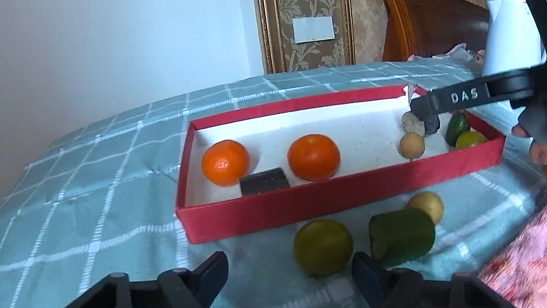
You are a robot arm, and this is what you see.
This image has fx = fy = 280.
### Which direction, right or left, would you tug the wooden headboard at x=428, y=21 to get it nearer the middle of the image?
left

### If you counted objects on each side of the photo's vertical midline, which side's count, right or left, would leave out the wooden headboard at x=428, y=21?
left

